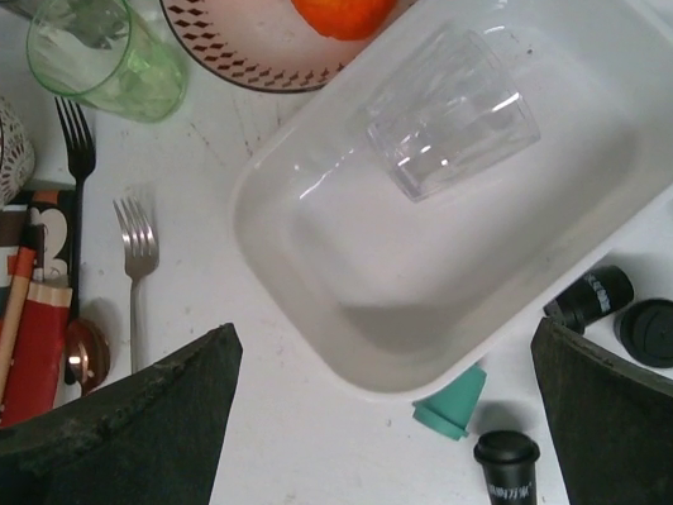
Question: What distance is point (344, 448) from the camera at? Reply in plain English.
Answer: 12.5 in, roughly.

Question: Which is closer to the camera if you compare point (14, 219) and point (464, 448)? Reply in plain English.
Answer: It's point (464, 448).

Question: What is the depth value of point (502, 117)? Reply in plain English.
Answer: 11.7 in or so.

Question: I'd like the distance from the camera to point (92, 203). Reply in plain English.
Answer: The depth is 14.9 in.

Question: How far is point (635, 396) from where the picture was taken? Reply in plain English.
Answer: That's 3.4 in.

Question: Please report the distance between the lens and point (480, 289). Reply in plain English.
Answer: Point (480, 289) sits about 11.9 in away.

Question: Can you estimate how far point (502, 117) is from point (635, 396)? Reply in plain English.
Answer: ~9.5 in

Question: How far apart are point (92, 203) and point (464, 448) in real space, point to point? Reply in plain English.
Answer: About 12.5 in apart.

